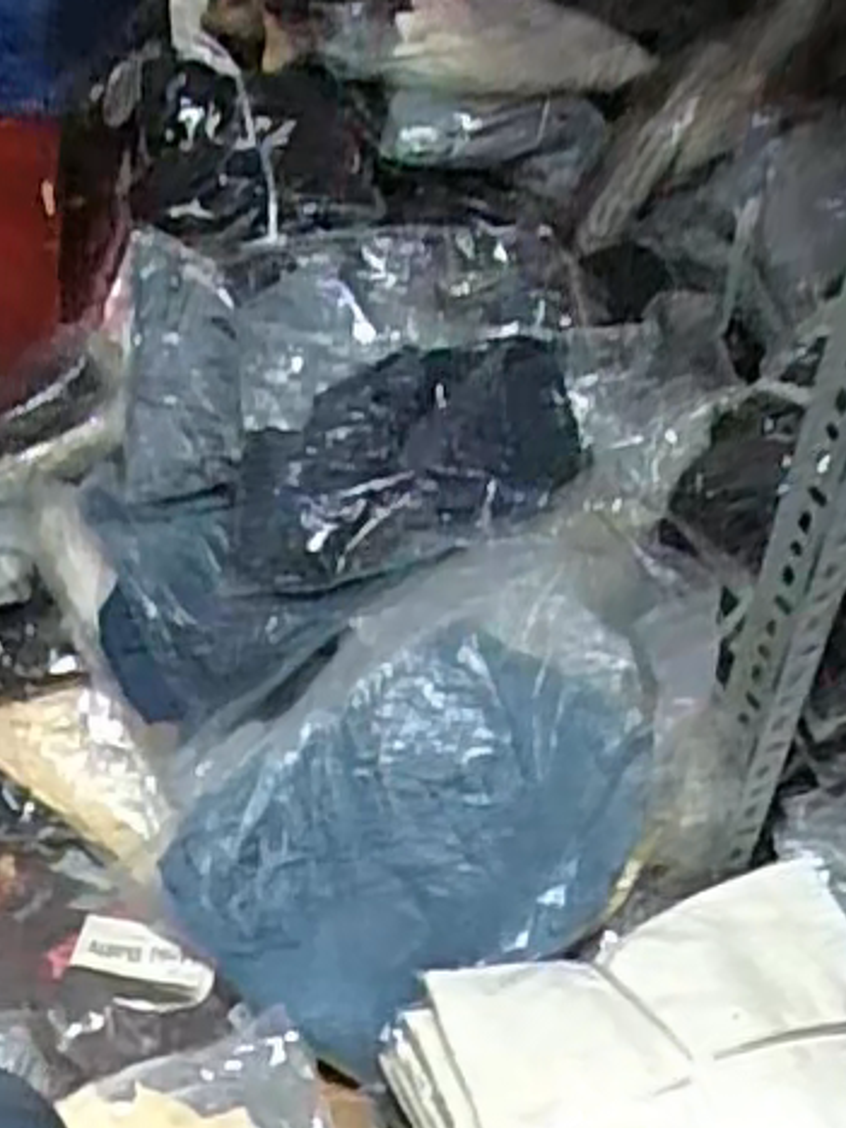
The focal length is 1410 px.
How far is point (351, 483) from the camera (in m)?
0.930
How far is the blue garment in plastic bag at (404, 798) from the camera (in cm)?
86.1
